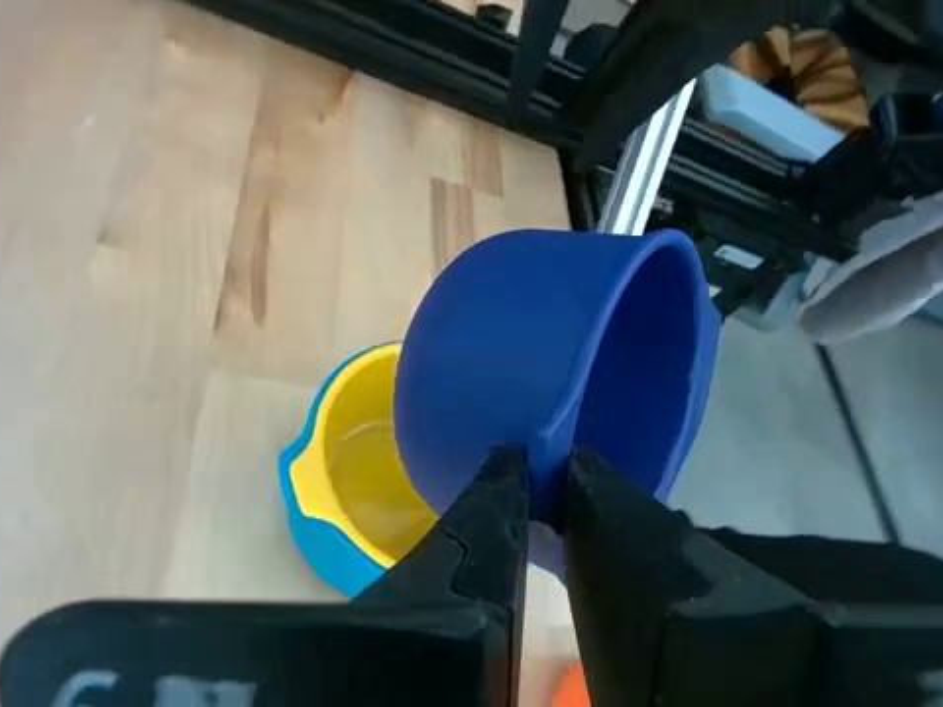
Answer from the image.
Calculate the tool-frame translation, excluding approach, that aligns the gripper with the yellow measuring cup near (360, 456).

Move the gripper 0.055 m to the left and 0.060 m down.

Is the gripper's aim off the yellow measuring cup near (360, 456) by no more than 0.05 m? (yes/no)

No.

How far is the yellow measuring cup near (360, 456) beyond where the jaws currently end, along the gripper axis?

About 0.115 m, forward only.

